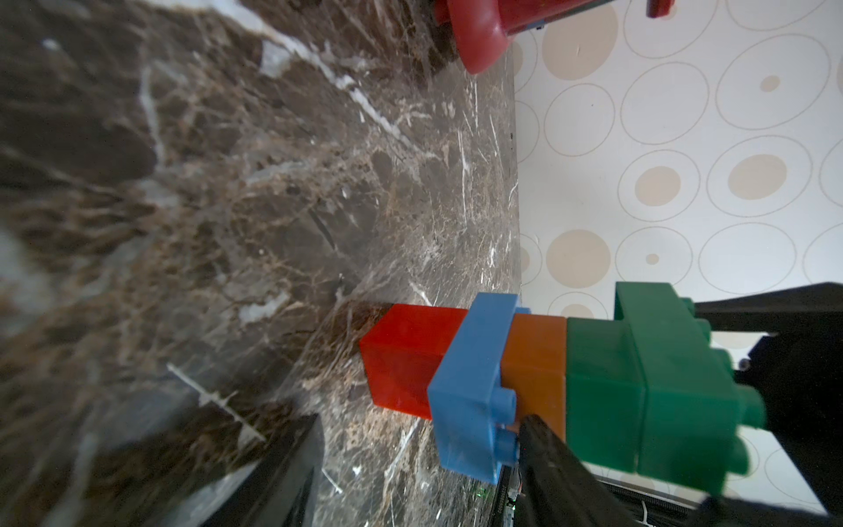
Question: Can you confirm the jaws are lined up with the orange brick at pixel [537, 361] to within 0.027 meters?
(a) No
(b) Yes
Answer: a

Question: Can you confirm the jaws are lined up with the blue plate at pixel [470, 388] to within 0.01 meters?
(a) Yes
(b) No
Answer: b

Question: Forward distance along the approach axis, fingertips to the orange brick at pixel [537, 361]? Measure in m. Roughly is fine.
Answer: 0.01 meters

